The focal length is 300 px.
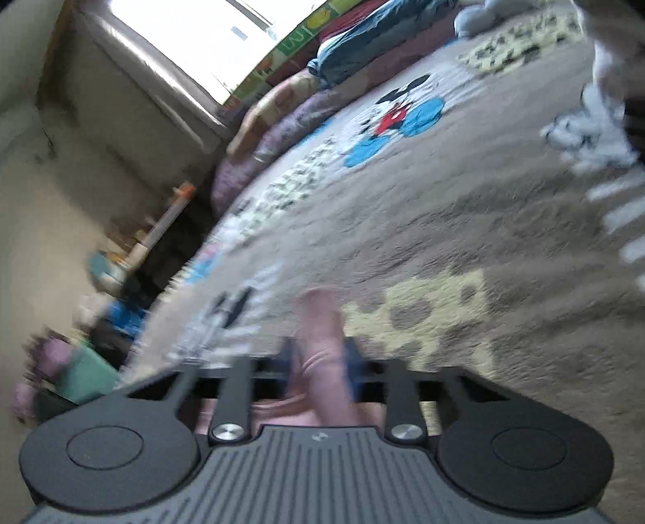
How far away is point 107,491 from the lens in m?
0.029

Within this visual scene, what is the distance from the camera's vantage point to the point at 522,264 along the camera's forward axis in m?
0.133

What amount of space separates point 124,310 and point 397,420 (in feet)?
4.989

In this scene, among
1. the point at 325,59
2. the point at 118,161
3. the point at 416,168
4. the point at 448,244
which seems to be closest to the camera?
the point at 448,244

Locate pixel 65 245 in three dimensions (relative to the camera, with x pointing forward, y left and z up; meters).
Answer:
(1.416, 1.633, 0.124)

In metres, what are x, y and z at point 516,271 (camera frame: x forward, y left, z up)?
(0.134, -0.100, -0.004)

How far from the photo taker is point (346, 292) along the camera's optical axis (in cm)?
23.2

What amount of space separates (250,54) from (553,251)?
169.9 centimetres

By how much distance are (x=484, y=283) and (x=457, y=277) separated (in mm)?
19

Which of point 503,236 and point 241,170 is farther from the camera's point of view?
point 241,170

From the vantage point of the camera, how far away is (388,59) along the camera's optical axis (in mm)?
777

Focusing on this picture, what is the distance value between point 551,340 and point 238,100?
167.1cm

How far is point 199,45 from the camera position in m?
1.281

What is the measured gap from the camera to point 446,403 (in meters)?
0.068

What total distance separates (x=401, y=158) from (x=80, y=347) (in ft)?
4.664

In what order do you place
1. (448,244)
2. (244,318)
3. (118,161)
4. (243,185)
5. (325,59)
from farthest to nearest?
(118,161), (243,185), (325,59), (244,318), (448,244)

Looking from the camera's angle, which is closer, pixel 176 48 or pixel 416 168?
pixel 416 168

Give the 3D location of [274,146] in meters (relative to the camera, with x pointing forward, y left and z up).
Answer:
(1.089, 0.182, 0.441)

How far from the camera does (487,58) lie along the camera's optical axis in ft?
1.129

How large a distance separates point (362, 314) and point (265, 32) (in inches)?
64.09

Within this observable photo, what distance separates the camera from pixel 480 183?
0.641ft

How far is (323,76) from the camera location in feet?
2.951

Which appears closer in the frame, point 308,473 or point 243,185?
point 308,473
